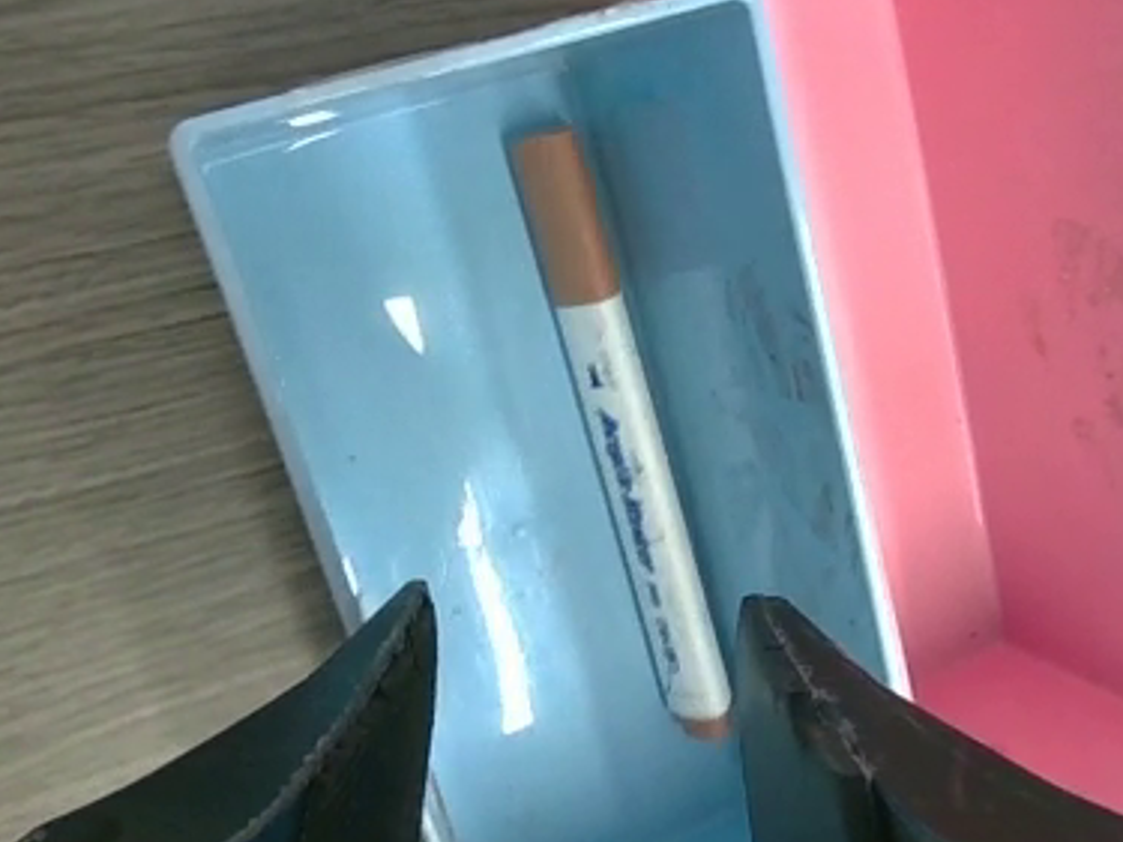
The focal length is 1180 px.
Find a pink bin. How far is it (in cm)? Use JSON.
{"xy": [983, 43], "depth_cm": 21.7}
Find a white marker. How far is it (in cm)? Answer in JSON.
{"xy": [564, 208], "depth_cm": 20.6}
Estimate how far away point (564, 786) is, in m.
0.241
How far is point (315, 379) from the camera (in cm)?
20.5
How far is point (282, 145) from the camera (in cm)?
19.5
